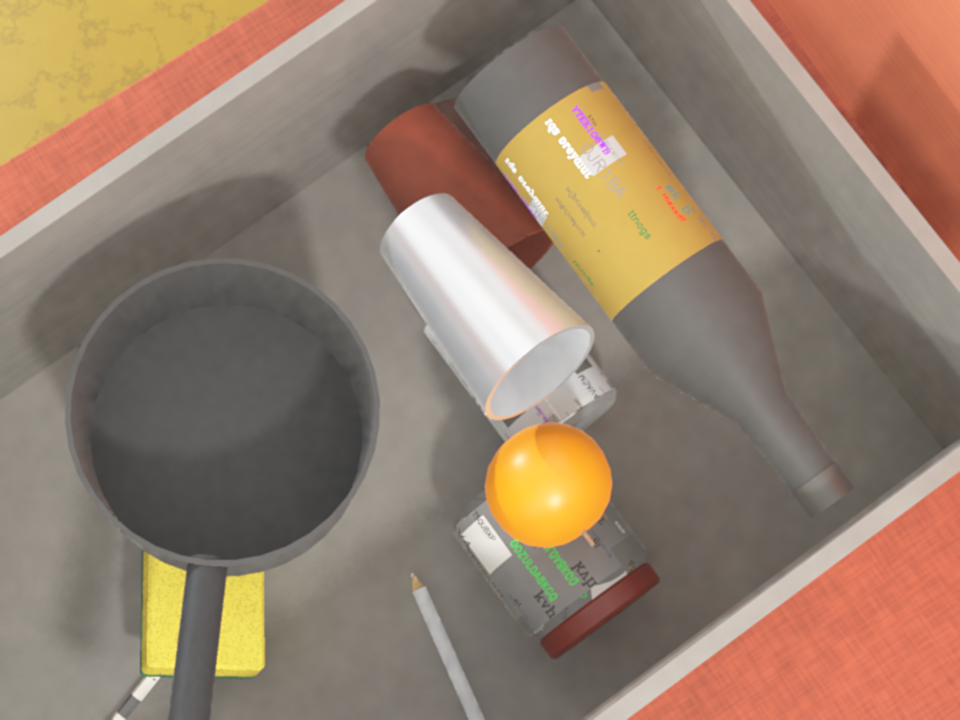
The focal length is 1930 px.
[INFO] measured depth of the cup at (485, 307): 1.026 m
[INFO] camera depth of the pot at (221, 432): 1.134 m
[INFO] 3D dist the pot at (221, 432) to the cup at (485, 307): 0.202 m
[INFO] depth at the bottle at (643, 248): 1.031 m
[INFO] measured depth of point (447, 386): 1.232 m
